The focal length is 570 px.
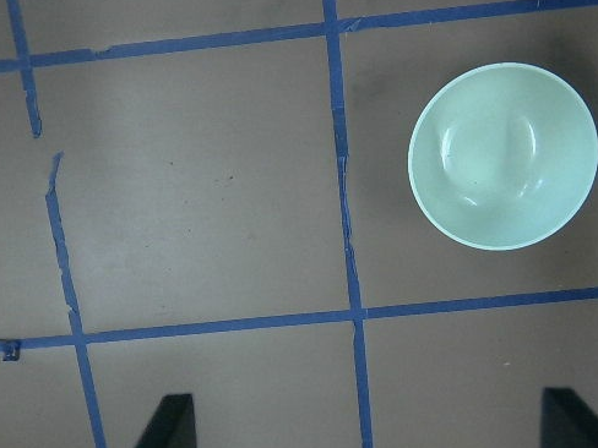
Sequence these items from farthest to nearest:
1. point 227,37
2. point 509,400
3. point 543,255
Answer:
point 509,400 > point 543,255 > point 227,37

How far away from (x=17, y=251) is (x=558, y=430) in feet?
1.557

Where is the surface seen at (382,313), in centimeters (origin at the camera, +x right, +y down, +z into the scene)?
(7.3, 7.8, 49.7)

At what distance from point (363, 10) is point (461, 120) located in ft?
0.381

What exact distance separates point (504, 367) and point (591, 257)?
12.2 centimetres

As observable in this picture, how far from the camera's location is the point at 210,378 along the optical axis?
52.2cm

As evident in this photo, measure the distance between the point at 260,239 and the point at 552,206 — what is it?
23.5 cm

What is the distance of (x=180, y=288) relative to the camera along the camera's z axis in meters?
0.501

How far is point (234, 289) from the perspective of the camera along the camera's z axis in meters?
0.499

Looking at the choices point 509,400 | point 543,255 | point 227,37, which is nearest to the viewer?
point 227,37

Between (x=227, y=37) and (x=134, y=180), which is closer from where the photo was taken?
(x=227, y=37)

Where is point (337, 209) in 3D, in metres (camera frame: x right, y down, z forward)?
(0.032, -0.012, 0.476)

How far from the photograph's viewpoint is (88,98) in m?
0.464

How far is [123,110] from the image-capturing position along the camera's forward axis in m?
0.465

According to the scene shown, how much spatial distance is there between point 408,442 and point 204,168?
309mm

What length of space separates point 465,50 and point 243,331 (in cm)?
30.0

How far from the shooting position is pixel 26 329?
0.519 meters

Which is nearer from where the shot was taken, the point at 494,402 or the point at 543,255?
the point at 543,255

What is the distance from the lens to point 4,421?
1.787ft

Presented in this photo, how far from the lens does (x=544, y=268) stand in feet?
1.571

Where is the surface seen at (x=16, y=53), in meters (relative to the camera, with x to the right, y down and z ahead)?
(-0.226, -0.137, 0.458)

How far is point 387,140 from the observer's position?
0.459m

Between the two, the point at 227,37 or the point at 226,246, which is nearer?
the point at 227,37
